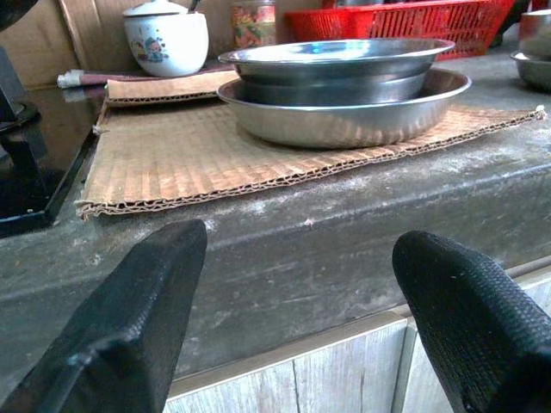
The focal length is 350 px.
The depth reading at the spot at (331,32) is 51.0 centimetres.
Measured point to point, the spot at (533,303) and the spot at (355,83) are 15.9 centimetres apart.
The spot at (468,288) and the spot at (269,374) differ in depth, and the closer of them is the spot at (468,288).
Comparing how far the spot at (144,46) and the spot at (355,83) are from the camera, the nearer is the spot at (355,83).
